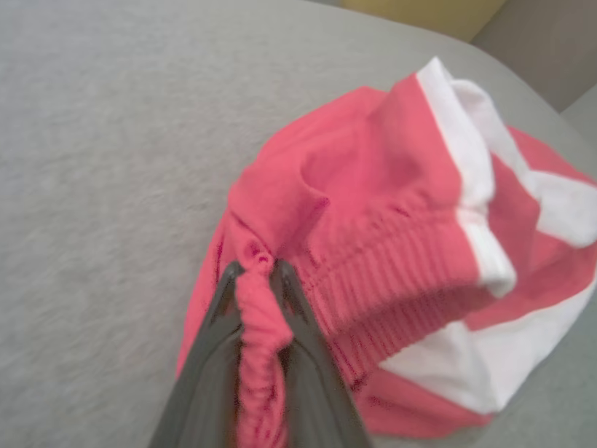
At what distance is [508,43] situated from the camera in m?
0.766

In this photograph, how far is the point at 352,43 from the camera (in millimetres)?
292

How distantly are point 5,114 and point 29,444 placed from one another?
0.357 feet

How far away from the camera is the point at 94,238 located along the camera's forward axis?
106 millimetres

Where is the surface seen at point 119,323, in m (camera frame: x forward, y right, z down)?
(0.096, -0.051, 0.029)

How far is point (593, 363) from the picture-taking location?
206 millimetres

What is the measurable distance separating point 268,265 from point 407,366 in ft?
0.184

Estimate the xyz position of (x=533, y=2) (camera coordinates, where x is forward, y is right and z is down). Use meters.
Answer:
(0.723, 0.445, -0.421)

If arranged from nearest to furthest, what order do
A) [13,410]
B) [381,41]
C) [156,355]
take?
1. [13,410]
2. [156,355]
3. [381,41]

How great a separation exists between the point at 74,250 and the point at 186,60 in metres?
0.121

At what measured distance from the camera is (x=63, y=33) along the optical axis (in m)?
0.154

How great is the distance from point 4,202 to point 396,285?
115 millimetres

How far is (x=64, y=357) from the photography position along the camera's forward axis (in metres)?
0.085

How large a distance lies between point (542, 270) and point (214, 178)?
13.8cm

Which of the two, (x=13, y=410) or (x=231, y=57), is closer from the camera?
(x=13, y=410)

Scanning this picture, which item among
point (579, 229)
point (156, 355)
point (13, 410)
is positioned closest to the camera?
point (13, 410)

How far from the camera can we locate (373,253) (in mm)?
91

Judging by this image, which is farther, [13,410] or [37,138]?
[37,138]

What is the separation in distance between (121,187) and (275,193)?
2.29 inches

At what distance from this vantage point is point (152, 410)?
0.089m

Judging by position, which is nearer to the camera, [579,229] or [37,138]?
[37,138]

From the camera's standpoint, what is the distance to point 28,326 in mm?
85

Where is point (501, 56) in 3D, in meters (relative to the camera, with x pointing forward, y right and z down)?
(0.779, 0.415, -0.343)
